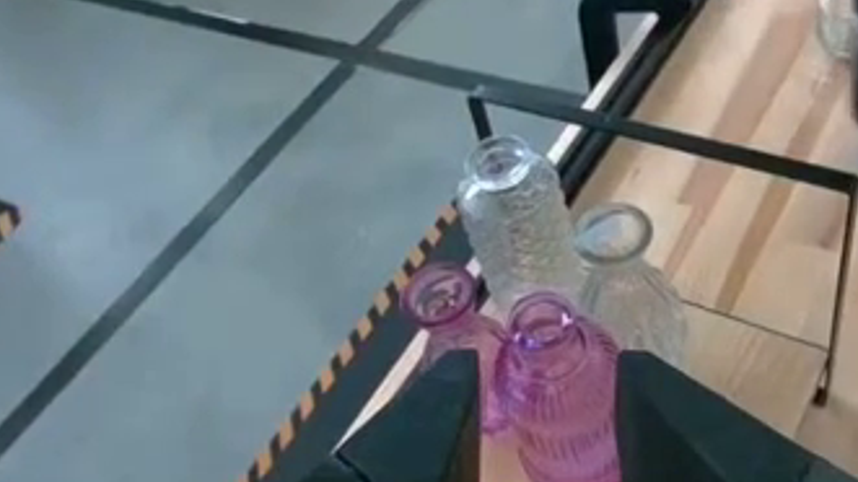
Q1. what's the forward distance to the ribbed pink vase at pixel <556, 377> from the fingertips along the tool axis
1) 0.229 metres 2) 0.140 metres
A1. 1

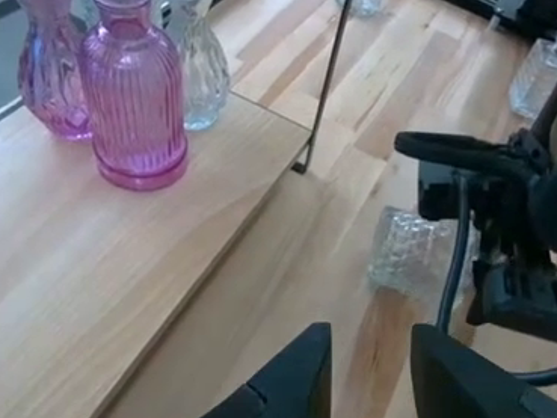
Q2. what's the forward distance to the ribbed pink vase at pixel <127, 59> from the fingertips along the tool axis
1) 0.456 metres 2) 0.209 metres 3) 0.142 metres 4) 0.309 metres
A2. 2

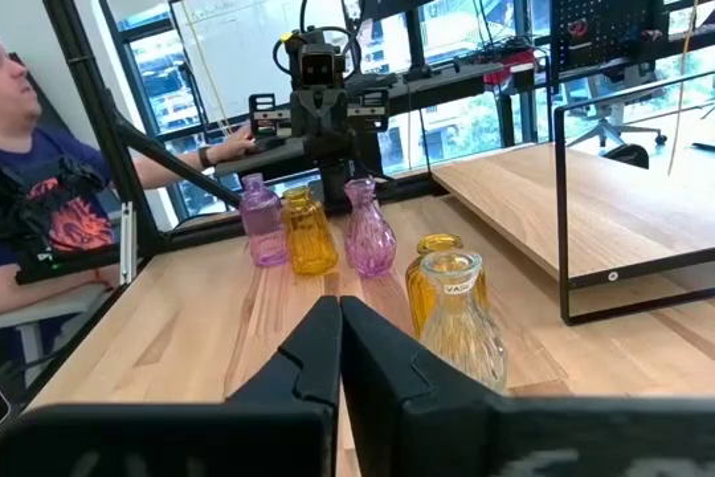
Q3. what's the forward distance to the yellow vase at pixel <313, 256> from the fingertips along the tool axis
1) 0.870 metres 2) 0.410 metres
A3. 2

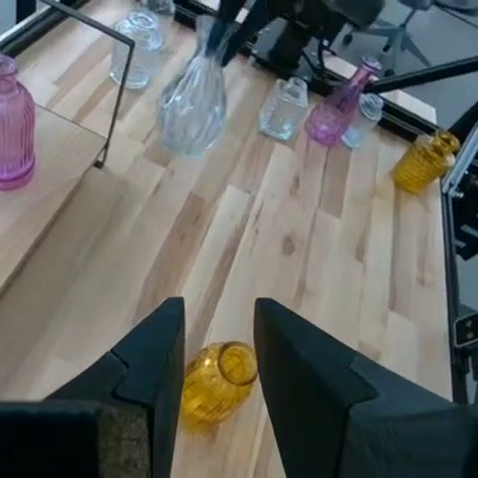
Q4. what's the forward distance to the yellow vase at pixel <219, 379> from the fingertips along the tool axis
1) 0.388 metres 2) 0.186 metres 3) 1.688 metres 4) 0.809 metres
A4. 2

